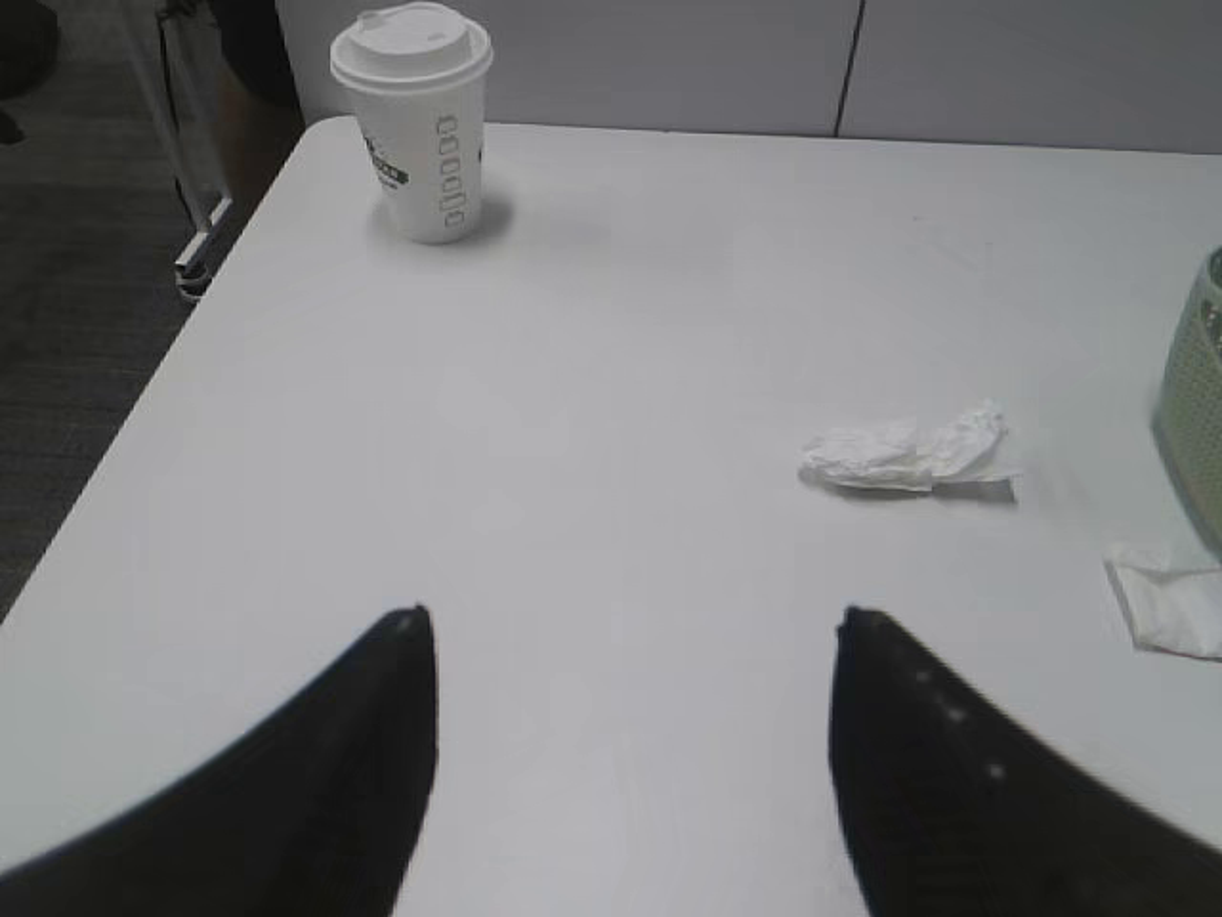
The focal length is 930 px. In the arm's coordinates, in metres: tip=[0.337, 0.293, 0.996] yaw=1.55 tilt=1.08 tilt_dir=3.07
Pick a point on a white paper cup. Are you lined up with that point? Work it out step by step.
White paper cup: at (415, 119)
Spot straight below the gripper: below the image
Gap right in the image ≈ -0.098 m
Gap up in the image ≈ 0.405 m
Image right, in the arm's axes = (cos(yaw), sin(yaw)) = (cos(1.55), sin(1.55)) = (0.021, 1.000)
Image up, in the arm's axes = (-sin(yaw), cos(yaw)) = (-1.000, 0.021)
Move = gap right × image right + gap up × image up = -0.098 × (0.021, 1.000) + 0.405 × (-1.000, 0.021) = (-0.407, -0.089) m
Target = tip + move = (0.337, 0.293) + (-0.407, -0.089) = (-0.070, 0.204) m
Distance to move = √((-0.407)² + (-0.089)²) = 0.417 m
Lined up (within 0.02 m)? 0.417 ≥ 0.02, so no
